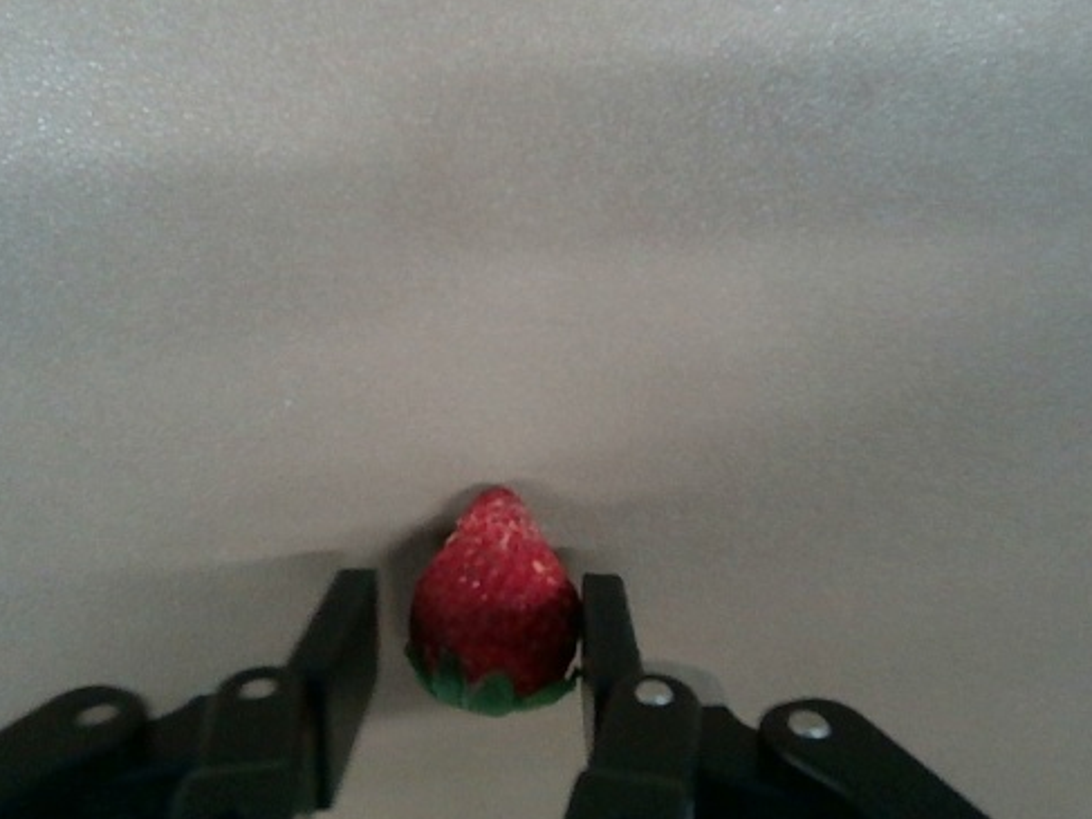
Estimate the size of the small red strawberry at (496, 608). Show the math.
Actual span ≈ 3.6 cm
Opposite edges: (484, 711), (510, 493)
Span in pixels = √((510 - 484)² + (711 - 493)²) = 220 px
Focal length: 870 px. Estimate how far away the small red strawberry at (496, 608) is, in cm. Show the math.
Distance = focal length × actual span / span in pixels = 870 × 3.6 / 220 = 14.2 cm
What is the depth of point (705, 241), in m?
0.153
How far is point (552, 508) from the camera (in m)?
0.162
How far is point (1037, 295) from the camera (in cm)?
16.1
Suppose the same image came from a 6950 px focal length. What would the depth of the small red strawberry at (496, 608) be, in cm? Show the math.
Distance = focal length × actual span / span in pixels = 6950 × 3.6 / 220 = 113.7 cm
